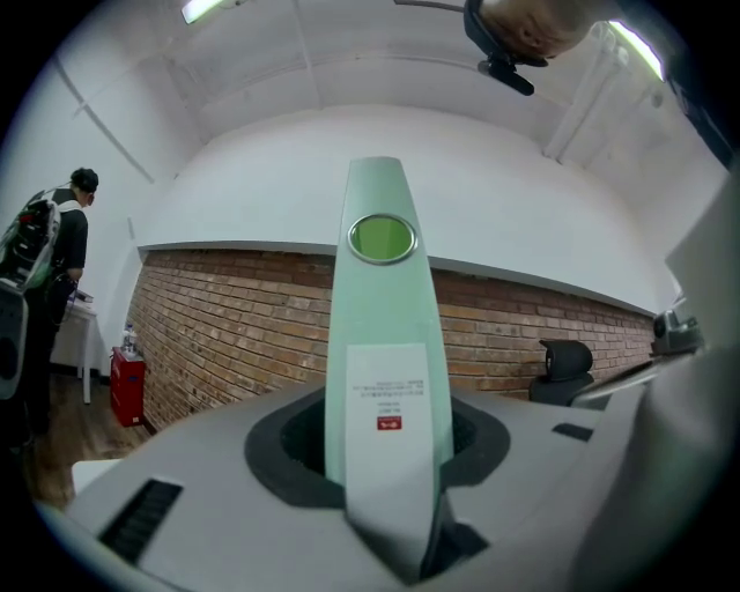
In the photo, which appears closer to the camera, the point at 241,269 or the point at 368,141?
the point at 241,269

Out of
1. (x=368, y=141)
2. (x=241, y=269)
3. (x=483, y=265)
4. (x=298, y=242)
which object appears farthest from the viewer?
(x=368, y=141)

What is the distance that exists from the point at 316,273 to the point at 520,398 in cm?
108.9

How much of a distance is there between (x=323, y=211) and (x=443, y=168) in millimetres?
667

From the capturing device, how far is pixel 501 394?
0.58 metres

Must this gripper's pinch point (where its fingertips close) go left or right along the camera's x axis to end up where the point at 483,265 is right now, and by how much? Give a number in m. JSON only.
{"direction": "right", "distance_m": 0.423}

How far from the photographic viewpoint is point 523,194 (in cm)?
70.9

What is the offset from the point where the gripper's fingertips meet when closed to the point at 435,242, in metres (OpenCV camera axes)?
(0.234, -0.257, 0.535)

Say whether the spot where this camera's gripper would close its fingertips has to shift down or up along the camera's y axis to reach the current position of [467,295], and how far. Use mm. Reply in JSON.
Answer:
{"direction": "up", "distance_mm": 48}

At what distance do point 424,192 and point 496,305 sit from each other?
61.3 centimetres

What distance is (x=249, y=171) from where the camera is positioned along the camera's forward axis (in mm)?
876

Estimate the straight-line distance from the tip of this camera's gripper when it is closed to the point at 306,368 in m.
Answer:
0.65

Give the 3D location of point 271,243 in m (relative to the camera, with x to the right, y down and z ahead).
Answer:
(-0.458, -0.228, 0.699)

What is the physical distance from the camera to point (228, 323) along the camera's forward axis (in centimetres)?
71.3

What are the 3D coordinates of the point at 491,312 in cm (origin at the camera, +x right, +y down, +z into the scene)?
(52.6, 8.2, 68.5)

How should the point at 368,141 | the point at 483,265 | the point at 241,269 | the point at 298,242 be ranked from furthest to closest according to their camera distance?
1. the point at 368,141
2. the point at 241,269
3. the point at 298,242
4. the point at 483,265

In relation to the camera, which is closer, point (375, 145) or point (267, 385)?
point (267, 385)

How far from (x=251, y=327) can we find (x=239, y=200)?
73.1 centimetres

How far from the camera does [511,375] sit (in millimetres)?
599

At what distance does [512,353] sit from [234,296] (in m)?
1.36

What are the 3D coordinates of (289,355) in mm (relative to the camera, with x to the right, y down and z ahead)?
(-349, 256, 664)

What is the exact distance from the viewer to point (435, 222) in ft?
2.20

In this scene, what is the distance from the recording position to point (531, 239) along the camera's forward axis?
63.1 cm

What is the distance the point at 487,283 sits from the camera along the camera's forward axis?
72.5 cm

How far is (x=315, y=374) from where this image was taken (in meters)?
0.64

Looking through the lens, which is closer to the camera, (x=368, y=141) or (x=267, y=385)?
(x=267, y=385)

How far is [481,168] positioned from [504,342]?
37.08 inches
